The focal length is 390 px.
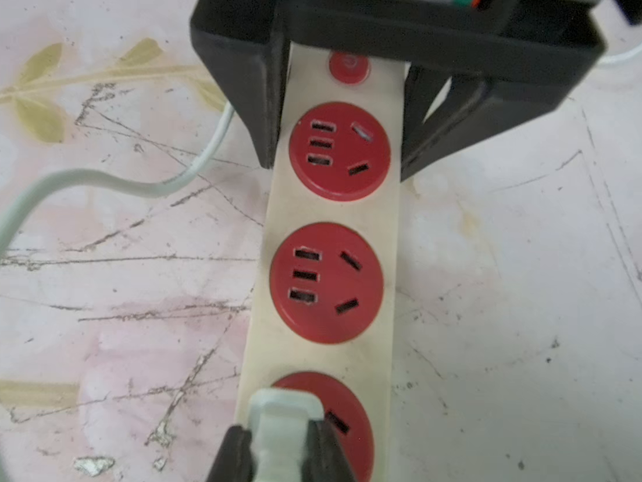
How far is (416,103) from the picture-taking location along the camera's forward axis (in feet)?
0.51

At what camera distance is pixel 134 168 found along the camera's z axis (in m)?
0.17

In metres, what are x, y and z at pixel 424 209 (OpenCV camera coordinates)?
(0.045, -0.014, 0.181)

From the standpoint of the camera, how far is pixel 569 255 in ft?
0.61

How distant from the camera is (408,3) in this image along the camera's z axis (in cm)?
8.5

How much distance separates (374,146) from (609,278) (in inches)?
4.76

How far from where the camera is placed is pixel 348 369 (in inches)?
4.90

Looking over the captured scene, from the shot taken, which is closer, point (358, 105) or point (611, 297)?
point (358, 105)

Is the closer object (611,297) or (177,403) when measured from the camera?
(177,403)

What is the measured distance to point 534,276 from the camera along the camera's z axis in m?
0.18

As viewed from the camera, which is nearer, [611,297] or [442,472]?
[442,472]

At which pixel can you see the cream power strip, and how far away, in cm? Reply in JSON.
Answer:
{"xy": [330, 217], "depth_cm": 13.9}

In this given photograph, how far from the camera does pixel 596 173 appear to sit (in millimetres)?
202

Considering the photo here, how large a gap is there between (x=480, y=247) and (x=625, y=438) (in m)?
0.08

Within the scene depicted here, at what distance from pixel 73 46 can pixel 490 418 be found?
24.2 centimetres

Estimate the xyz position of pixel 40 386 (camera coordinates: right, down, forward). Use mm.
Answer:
(-105, 51, 137)

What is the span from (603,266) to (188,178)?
186mm

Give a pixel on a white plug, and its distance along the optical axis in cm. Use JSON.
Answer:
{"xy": [284, 424], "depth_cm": 9.1}

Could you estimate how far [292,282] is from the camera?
0.13 meters
